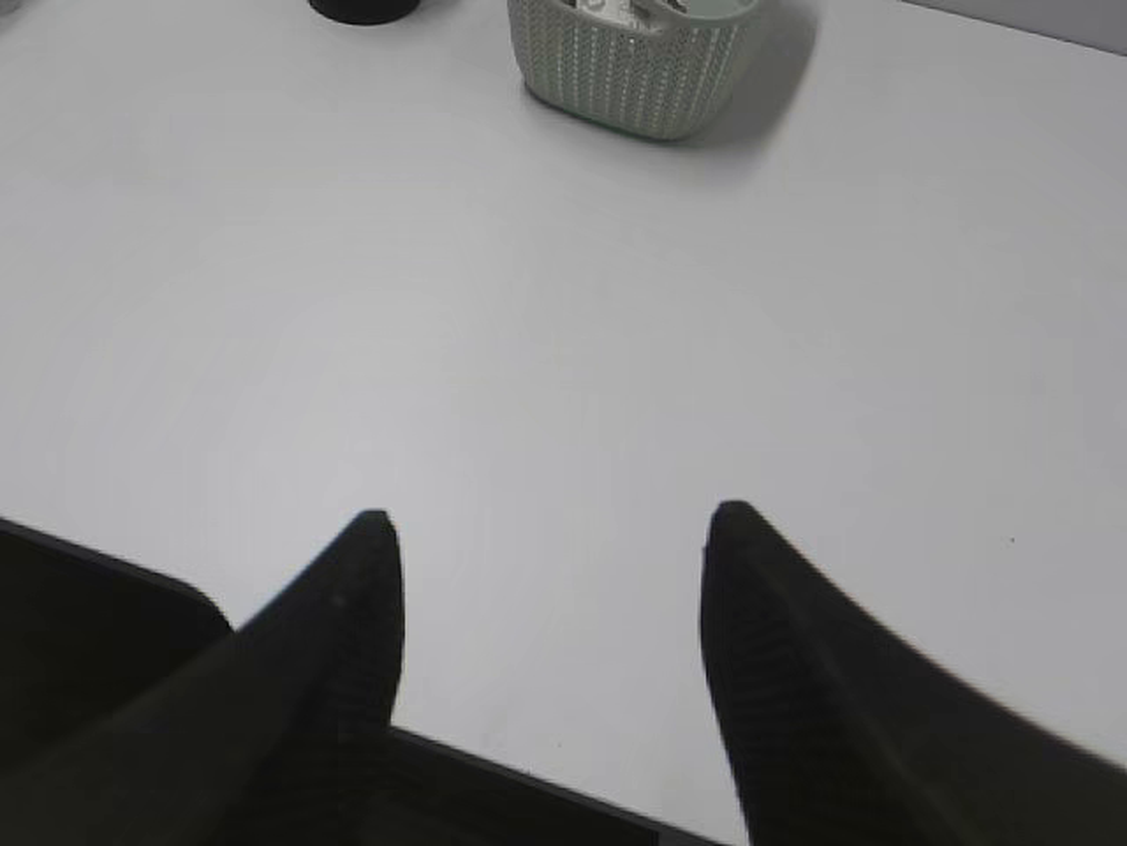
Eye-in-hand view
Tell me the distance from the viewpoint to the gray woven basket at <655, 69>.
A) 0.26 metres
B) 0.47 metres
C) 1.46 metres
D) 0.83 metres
B
